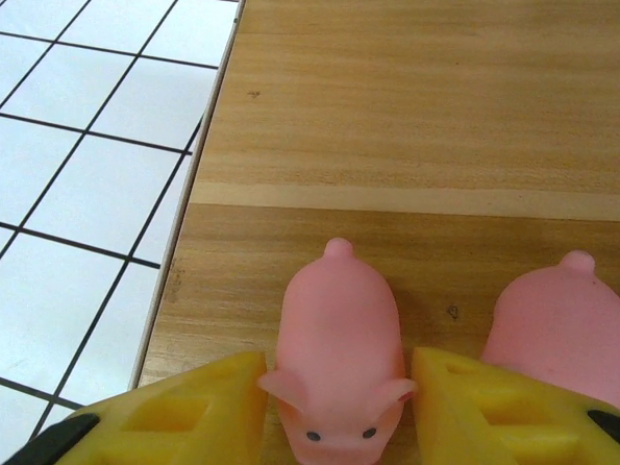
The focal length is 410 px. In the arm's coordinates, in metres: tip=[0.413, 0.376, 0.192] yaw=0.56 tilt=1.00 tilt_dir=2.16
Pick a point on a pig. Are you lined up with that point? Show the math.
Pig: at (338, 324)
Spot straight below the gripper: (338, 371)
Gap right in the image ≈ 0.001 m
Gap up in the image ≈ 0.007 m
Image right, in the arm's axes = (cos(yaw), sin(yaw)) = (cos(0.56), sin(0.56)) = (0.847, 0.531)
Image up, in the arm's axes = (-sin(yaw), cos(yaw)) = (-0.531, 0.847)
Move = gap right * image right + gap up * image up = 0.001 * (0.847, 0.531) + 0.007 * (-0.531, 0.847) = (-0.003, 0.006) m
Target = tip + move = (0.413, 0.376) + (-0.003, 0.006) = (0.410, 0.382) m
Length of the move = sqrt((-0.003)^2 + 0.006^2) = 0.007 m
Lined up (within 0.02 m)? 0.007 < 0.02, so yes
